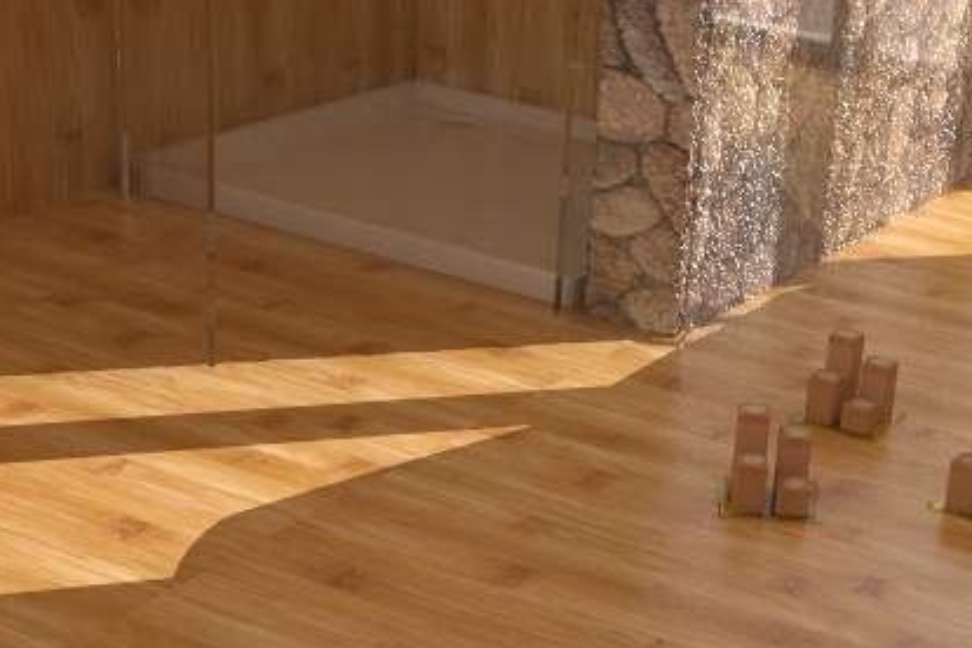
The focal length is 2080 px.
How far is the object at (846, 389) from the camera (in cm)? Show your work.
Edges: (855, 329), (834, 429)
Physical size ≈ 15.5 cm
Apparent size = √((855 − 834)² + (429 − 329)²) = 102 px
Depth = focal length × physical size / apparent size = 2080 × 15.5 / 102 = 316.1 cm
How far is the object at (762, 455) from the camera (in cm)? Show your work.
Edges: (762, 405), (762, 518)
Physical size ≈ 15.6 cm
Apparent size = 518 − 405 = 113 px
Depth = focal length × physical size / apparent size = 2080 × 15.6 / 113 = 287.2 cm
